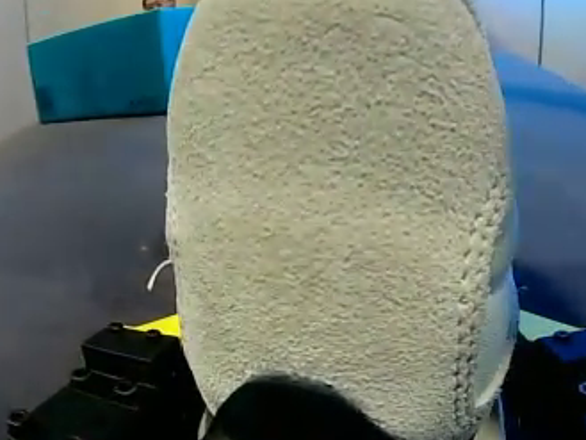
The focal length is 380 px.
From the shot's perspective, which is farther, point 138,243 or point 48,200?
point 48,200

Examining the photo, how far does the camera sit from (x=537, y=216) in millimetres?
192

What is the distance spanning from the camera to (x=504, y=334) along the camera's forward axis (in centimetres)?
6.1

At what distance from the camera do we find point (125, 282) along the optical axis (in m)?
0.183

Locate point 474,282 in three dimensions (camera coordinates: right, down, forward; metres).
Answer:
(0.027, 0.010, 0.052)

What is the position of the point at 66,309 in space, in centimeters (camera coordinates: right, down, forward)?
(-11.7, 4.9, 16.5)

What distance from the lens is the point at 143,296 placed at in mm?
173

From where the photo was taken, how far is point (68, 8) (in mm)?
1732

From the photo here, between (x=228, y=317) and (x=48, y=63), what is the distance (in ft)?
2.032

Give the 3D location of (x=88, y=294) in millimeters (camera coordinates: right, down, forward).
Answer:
(-108, 42, 175)

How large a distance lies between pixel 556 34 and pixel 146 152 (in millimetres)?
2221

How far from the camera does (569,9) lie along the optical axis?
4.687 ft

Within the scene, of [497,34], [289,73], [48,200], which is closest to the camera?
[289,73]

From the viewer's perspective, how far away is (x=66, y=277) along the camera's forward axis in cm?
18.7

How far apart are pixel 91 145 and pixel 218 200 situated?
0.413m

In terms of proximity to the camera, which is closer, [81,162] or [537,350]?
[537,350]

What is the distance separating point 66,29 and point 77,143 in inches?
80.59

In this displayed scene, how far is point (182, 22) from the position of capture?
460 mm

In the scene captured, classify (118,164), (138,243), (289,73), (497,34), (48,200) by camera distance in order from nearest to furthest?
(289,73), (138,243), (48,200), (118,164), (497,34)

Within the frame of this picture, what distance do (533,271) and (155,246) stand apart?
0.202 meters

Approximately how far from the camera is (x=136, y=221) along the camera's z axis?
23.6cm

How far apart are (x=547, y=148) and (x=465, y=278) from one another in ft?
1.003
